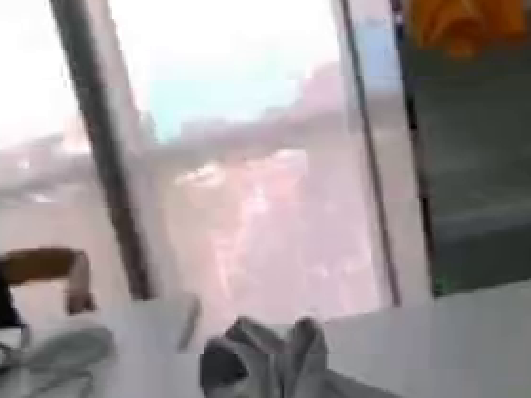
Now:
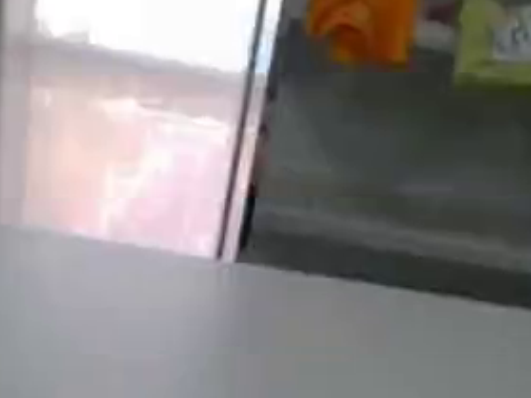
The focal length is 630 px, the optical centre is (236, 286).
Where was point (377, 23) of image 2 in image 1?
[484, 5]
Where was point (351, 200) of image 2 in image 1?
[512, 180]
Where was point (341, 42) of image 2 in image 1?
[458, 38]
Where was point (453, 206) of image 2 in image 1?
out of view
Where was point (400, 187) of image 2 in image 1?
out of view
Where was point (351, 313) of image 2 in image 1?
out of view
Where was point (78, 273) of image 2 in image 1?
[364, 356]
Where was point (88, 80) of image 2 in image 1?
[211, 169]
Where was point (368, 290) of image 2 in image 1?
out of view
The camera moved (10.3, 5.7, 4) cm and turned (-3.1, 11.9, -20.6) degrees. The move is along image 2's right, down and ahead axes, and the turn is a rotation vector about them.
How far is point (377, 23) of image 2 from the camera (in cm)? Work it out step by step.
Match in image 1: (484, 5)
Lens distortion: small
Corrected for the turn = (484, 5) rotated by (3.1, -11.9, 20.6) degrees = (431, 64)
Disparity in x = 431 − 377 = 54 px
Pixels from centre = 431 − 236 = 195 px
Depth = (focal length × move right − pixels from centre × move ahead) / disparity = (630 × 10.3 − 195 × 4) / 54 = (6489 − 780) / 54 = 5709 / 54 = 105.7 cm
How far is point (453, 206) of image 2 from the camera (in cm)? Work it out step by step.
Match in image 1: out of view, so can't triangulate
Depth by eye ≈ 148.1 cm
